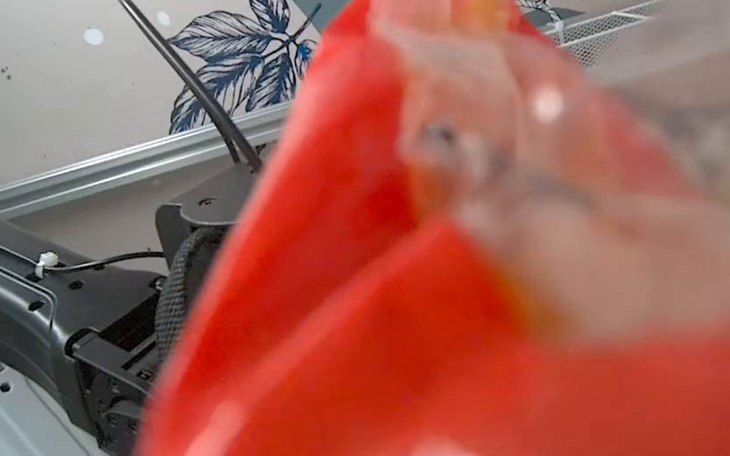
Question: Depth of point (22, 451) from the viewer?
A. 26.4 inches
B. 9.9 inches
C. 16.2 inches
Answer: C

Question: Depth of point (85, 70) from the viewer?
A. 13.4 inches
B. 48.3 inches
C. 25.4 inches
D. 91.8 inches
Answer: C

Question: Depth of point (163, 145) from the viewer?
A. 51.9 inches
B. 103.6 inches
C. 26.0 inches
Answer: C

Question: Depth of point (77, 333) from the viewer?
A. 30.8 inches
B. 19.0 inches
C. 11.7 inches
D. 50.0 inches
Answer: C

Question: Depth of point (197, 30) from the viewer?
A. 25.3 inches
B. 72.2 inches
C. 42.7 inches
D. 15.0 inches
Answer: A

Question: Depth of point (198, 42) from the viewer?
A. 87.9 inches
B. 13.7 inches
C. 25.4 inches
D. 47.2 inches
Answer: C

